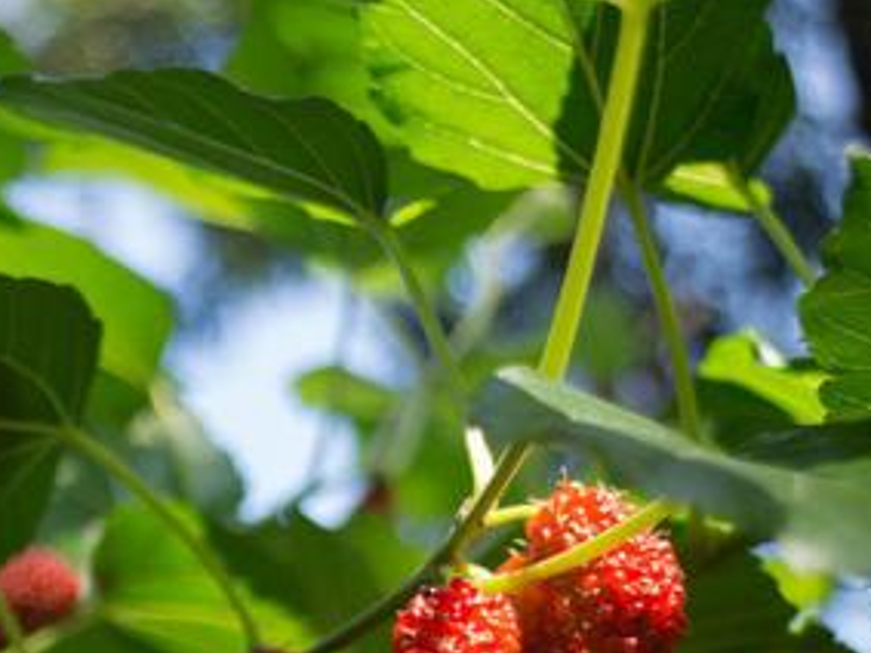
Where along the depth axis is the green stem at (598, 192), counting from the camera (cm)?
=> 30.8 cm.
